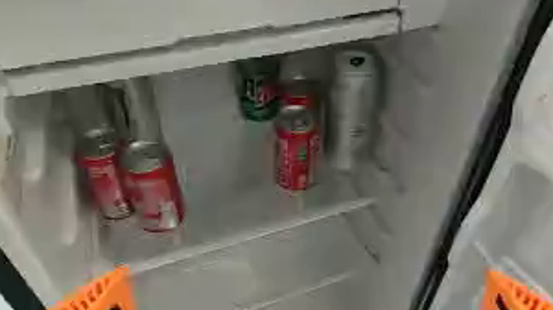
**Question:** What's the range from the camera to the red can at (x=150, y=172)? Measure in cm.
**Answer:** 48 cm

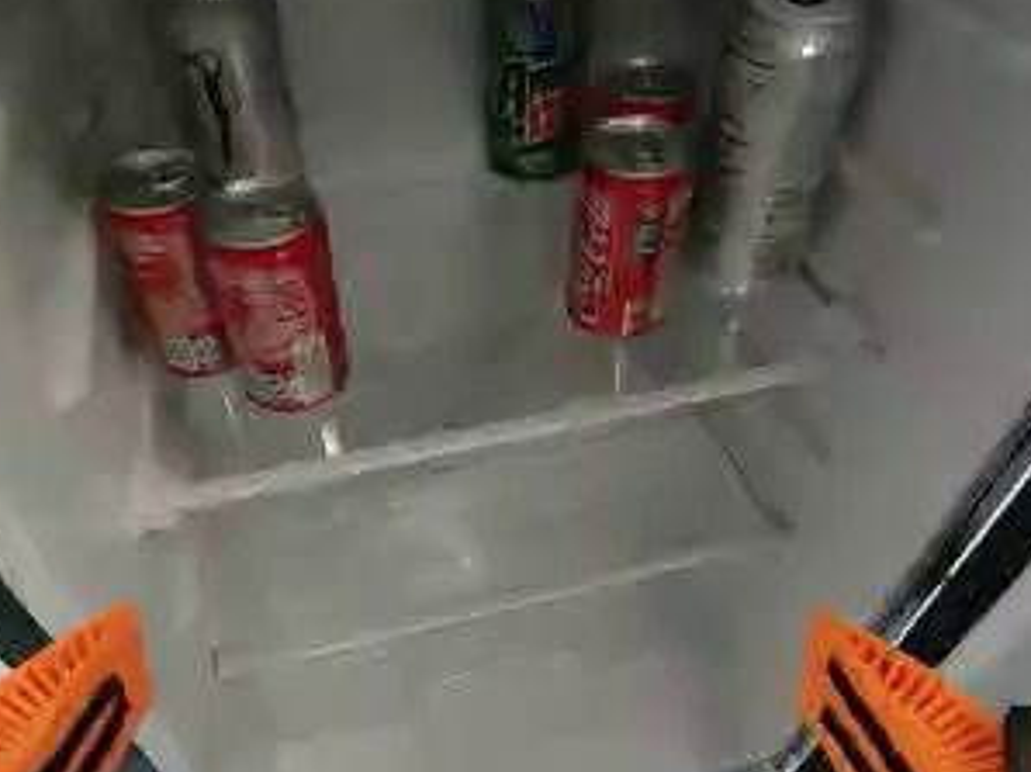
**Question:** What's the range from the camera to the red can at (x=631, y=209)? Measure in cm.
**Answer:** 41 cm

